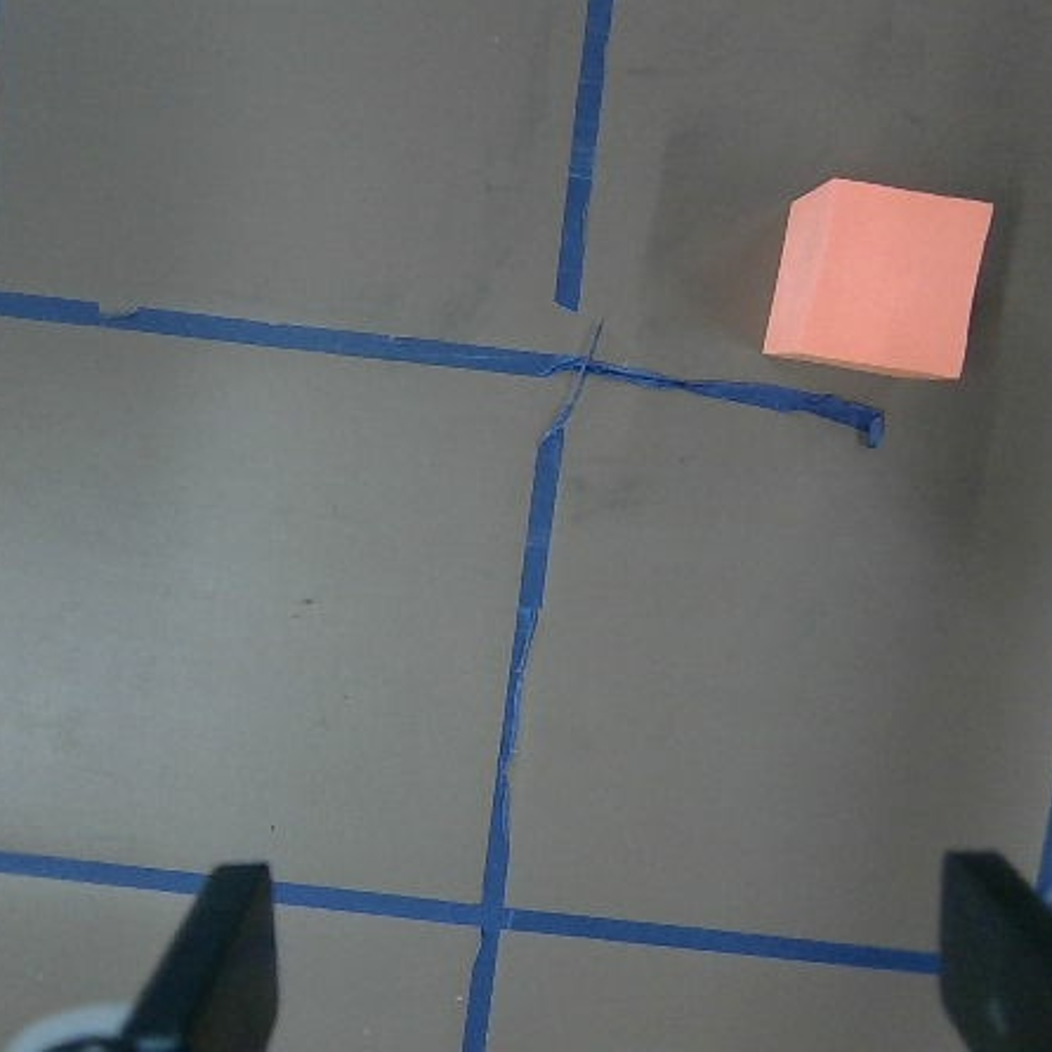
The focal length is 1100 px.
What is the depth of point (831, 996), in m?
0.479
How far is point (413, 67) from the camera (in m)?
0.436
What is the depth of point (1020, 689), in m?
0.464
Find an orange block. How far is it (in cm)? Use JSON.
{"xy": [878, 260], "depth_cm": 38.7}
